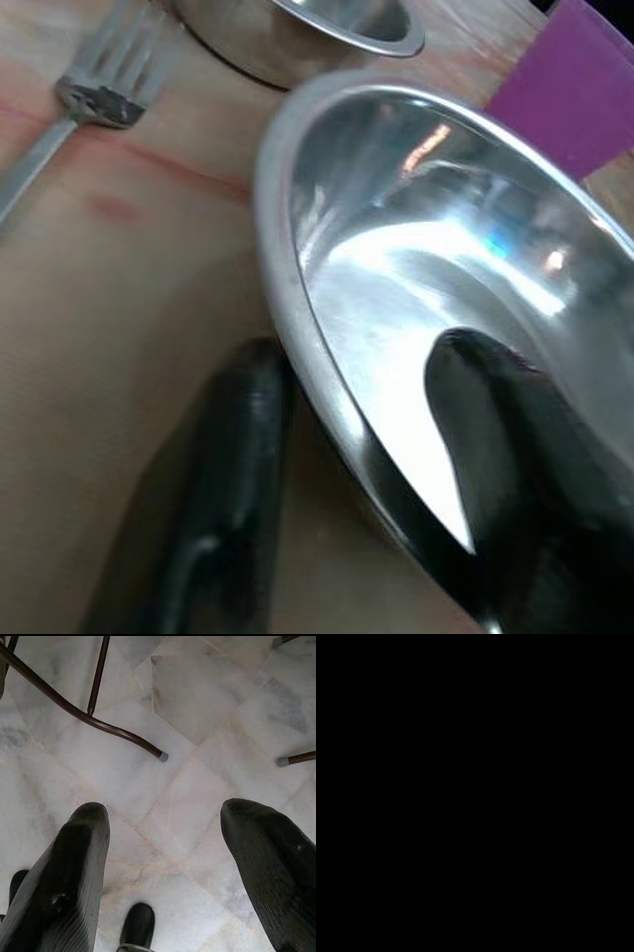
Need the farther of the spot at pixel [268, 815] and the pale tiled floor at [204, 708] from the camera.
The pale tiled floor at [204, 708].
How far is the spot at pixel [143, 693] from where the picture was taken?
About 0.813 metres.
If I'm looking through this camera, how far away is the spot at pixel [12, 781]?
About 0.713 metres.
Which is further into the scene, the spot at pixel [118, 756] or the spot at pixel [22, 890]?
The spot at pixel [118, 756].
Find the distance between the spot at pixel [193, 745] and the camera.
About 0.768 metres.
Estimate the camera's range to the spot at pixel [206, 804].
About 0.719 metres.
